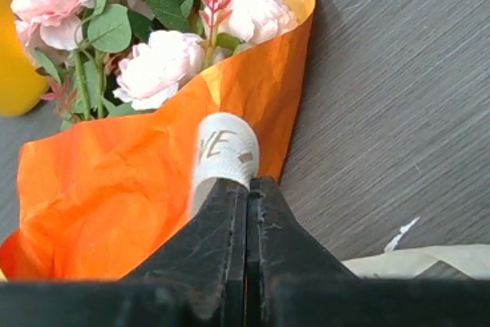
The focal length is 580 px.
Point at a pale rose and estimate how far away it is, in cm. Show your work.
Position in the image: (161, 64)
Edges: (121, 99), (195, 34)
Size in the image = sqrt((195 - 121)^2 + (99 - 34)^2) = 98 px
Actual size: about 6.0 cm
Depth = focal length * actual size / size in the image = 580 * 6.0 / 98 = 35.5 cm
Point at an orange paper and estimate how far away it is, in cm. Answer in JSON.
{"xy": [106, 170], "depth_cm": 35.5}
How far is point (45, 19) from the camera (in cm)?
38.6
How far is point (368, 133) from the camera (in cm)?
32.6
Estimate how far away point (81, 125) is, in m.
0.383
